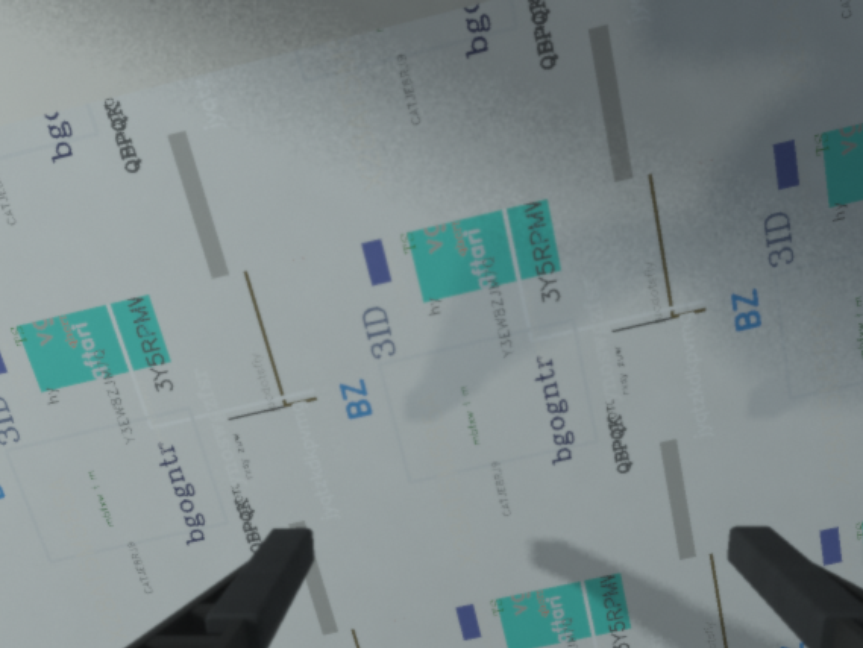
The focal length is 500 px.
vertical distance from gripper axis to the sheet of paper at pixel (478, 358) (end-effector frame)? (Unit: inches)
up 1.1 inches
To point the jaws dead-on at the point at (739, 311), how much should they move horizontally and vertically in the gripper's frame? (Unit: inches)
right 2.4 inches and up 1.6 inches
Is the point at (577, 261) located at the right of the gripper, in this picture?
yes
lateral offset of the sheet of paper at pixel (478, 358) from the gripper fingers? (Unit: inches)
left 0.3 inches
left/right distance from the fingertips to the point at (342, 591)
(Unit: inches)
left 1.8 inches
tell me up or down in the wrist image to point at the point at (577, 261)
up
